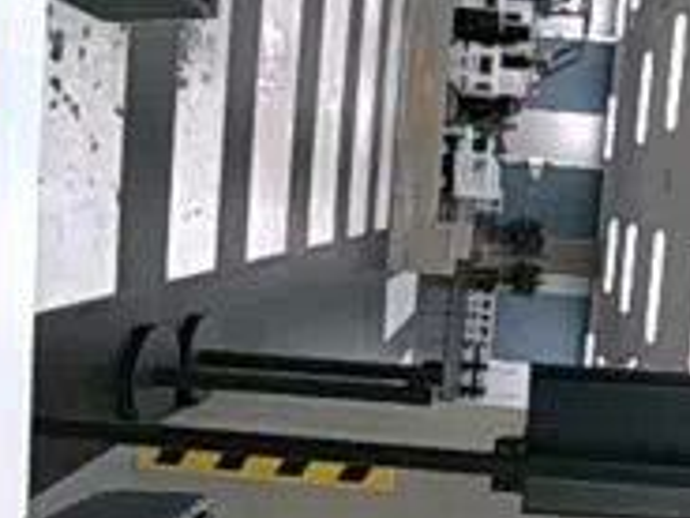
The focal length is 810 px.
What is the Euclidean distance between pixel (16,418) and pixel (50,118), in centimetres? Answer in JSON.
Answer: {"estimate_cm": 151.2}
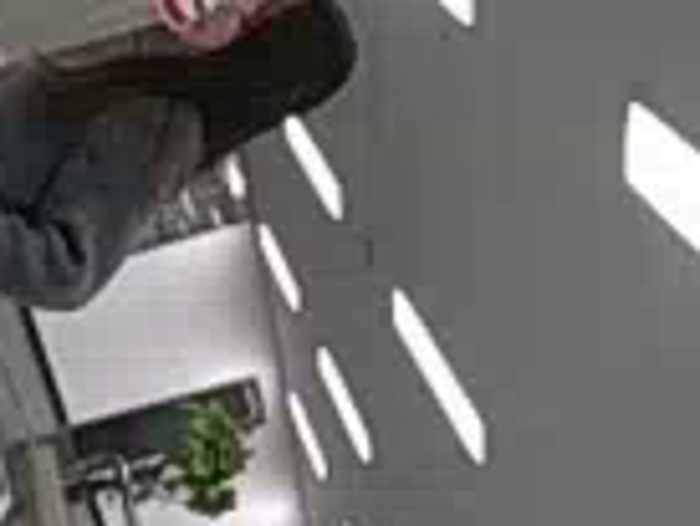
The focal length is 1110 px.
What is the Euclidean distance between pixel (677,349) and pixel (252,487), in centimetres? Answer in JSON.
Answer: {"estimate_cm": 692.4}
